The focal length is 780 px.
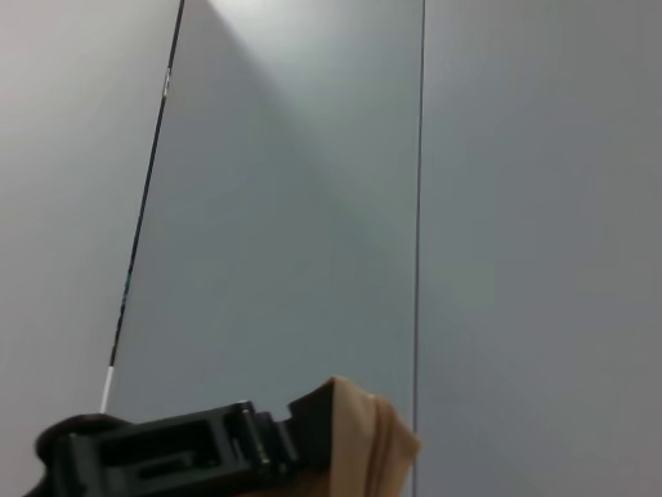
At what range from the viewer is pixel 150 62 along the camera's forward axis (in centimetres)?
102.3

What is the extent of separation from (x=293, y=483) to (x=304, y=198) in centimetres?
57.5

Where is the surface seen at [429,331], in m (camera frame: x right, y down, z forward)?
(0.076, 0.064, 0.598)

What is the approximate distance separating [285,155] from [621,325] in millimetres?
412

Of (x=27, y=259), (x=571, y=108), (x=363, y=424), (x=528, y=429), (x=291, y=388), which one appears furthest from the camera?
(x=27, y=259)

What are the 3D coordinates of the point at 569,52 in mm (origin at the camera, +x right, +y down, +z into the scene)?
(186, -153, 609)

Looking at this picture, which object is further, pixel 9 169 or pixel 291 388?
pixel 9 169

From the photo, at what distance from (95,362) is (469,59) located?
1.651 feet

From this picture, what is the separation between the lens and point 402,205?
667 mm

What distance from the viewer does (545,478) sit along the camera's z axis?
1.623 ft

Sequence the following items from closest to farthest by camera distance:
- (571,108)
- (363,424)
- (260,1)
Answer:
1. (363,424)
2. (571,108)
3. (260,1)

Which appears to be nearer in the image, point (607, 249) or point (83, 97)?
point (607, 249)

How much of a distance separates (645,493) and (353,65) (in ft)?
1.619

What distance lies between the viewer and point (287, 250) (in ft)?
2.447

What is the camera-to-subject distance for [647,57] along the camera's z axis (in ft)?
1.838

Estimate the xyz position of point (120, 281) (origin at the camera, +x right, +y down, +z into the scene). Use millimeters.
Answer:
(-242, 38, 901)

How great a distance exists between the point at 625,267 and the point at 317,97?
398 millimetres

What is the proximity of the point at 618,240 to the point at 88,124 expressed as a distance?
642mm

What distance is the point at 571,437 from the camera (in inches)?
19.43

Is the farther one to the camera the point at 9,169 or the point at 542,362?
the point at 9,169

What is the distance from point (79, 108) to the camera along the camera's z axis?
923mm

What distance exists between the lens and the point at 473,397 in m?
0.551

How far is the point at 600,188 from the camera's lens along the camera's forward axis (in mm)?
546
